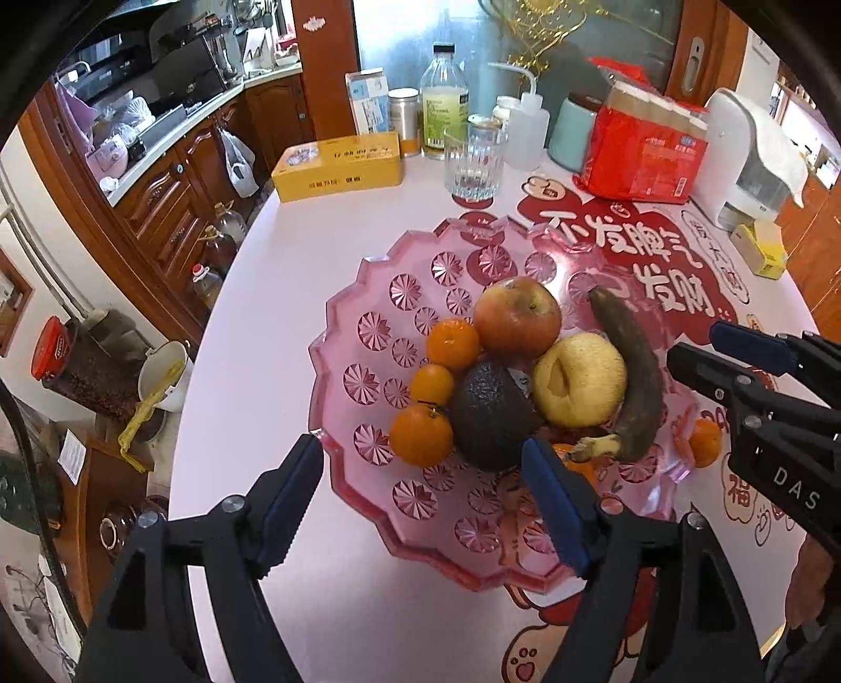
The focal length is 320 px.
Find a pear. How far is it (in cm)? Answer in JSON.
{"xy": [578, 378], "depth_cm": 18.6}
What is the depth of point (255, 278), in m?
0.329
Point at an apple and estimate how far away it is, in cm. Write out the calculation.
Location: (518, 318)
Edge pixels: (502, 280), (534, 359)
Size in the image = sqrt((534 - 502)^2 + (359 - 280)^2) = 85 px
True size: about 6.2 cm
Depth = focal length * true size / size in the image = 320 * 6.2 / 85 = 23.3 cm
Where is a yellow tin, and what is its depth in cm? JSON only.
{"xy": [339, 165], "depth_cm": 37.1}
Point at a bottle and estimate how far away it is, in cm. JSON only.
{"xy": [444, 100], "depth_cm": 35.0}
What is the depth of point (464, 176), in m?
0.365
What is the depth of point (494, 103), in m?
0.431
